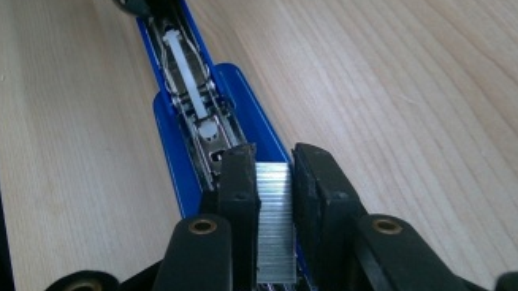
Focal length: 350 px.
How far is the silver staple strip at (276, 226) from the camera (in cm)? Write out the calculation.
Physical size ~ 3.2 cm
Edges: (276, 163), (276, 282)
Size in pixels = 282 - 163 = 119 px
Depth = focal length * physical size / size in pixels = 350 * 3.2 / 119 = 9.4 cm
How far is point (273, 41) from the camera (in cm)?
18.6
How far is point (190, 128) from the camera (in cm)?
14.2
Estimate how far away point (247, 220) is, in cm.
7.6
